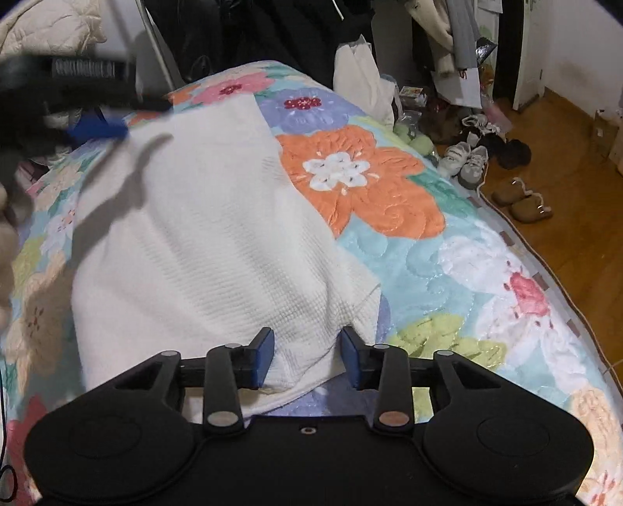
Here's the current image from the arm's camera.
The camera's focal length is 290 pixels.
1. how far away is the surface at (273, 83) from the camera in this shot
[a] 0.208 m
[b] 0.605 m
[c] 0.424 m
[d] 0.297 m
c
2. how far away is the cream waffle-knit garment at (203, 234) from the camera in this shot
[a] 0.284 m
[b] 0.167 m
b
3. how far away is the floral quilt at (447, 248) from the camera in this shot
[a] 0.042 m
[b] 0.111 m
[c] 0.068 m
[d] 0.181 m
d
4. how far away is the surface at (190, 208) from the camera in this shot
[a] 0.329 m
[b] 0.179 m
b
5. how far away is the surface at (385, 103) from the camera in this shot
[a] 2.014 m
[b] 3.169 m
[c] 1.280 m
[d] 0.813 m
d
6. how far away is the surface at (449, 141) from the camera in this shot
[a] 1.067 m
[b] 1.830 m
a
